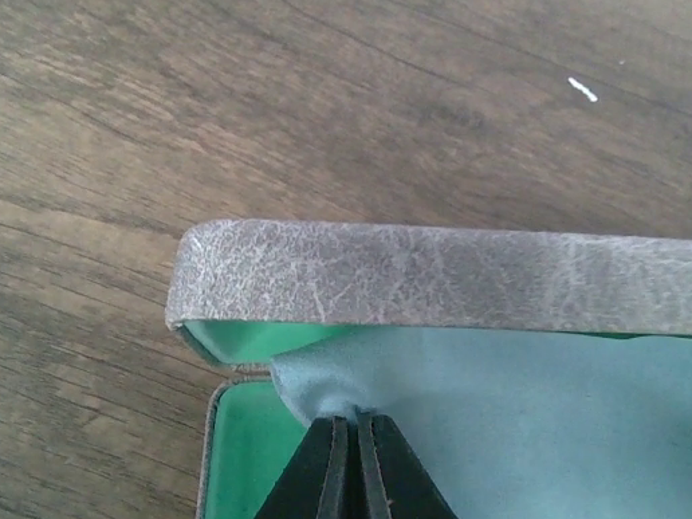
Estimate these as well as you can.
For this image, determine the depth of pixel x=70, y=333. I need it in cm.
About 15.2 cm

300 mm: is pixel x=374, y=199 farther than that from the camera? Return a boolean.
False

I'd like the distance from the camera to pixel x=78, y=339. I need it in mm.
About 151 mm

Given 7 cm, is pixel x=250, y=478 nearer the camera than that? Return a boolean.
False

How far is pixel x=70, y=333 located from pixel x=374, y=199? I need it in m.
About 0.104 m

